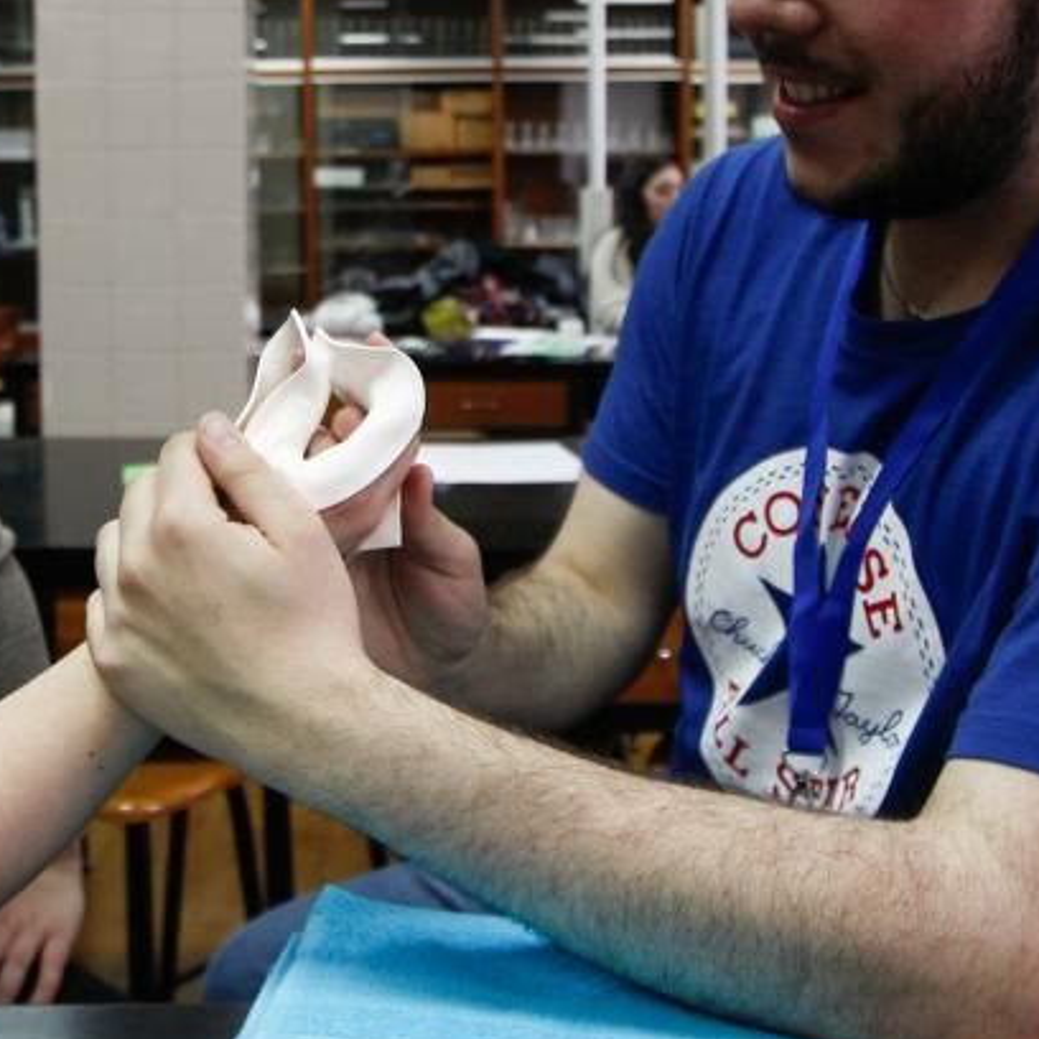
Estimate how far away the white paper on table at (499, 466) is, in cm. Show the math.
Edges: (419, 462), (580, 462)
True size: about 25.6 cm
Size in pixels = 580 - 419 = 161 px
Focal length: about 1520 px
Depth = focal length * true size / size in pixels = 1520 * 25.6 / 161 = 241.7 cm
